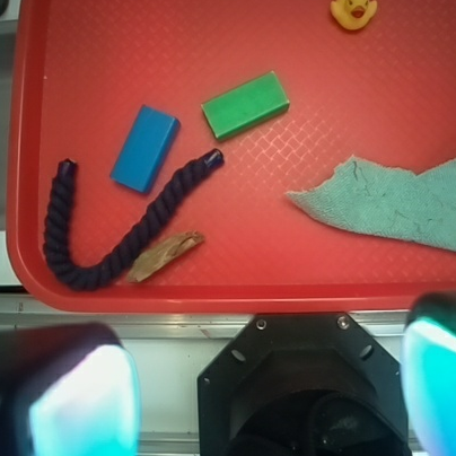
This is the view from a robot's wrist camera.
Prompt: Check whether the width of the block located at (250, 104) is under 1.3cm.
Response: No

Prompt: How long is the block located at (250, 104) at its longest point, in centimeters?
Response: 6.2

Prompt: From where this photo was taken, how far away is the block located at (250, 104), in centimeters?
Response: 28.1

